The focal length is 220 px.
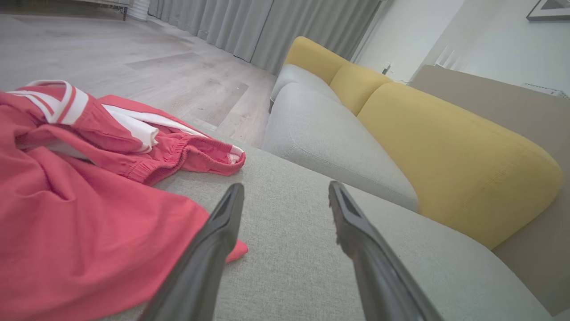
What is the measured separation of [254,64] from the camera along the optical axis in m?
3.480

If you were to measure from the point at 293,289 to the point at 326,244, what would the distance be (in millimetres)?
87

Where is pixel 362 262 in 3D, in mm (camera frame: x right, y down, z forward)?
(25, 30, 71)

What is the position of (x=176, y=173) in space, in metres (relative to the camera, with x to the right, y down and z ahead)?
(-0.142, 0.004, 0.284)

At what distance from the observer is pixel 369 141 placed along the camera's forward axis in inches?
38.90

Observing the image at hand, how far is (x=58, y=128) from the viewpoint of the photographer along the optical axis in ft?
0.607

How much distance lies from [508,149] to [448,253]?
481 mm

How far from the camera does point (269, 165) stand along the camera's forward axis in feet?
1.358

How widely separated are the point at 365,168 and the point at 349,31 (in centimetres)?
336.4

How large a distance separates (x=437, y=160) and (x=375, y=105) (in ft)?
2.488

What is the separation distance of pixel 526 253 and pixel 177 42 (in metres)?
3.231

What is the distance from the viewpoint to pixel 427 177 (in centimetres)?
84.9

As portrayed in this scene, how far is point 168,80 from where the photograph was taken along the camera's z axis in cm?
149.3

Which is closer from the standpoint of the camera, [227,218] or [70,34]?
[227,218]

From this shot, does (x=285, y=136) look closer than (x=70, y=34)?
Yes

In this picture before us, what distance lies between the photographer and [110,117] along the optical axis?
215 mm

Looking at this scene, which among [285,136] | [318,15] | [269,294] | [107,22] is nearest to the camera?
[269,294]

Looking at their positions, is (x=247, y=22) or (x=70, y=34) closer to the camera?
(x=70, y=34)

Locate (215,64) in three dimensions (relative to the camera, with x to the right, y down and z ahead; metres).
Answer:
(-0.763, -1.160, 2.380)

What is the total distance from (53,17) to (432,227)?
2606 mm

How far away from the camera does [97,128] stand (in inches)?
8.04

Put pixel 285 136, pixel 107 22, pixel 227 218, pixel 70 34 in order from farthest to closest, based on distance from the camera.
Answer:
pixel 107 22, pixel 70 34, pixel 285 136, pixel 227 218

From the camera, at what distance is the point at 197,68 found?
6.527 ft
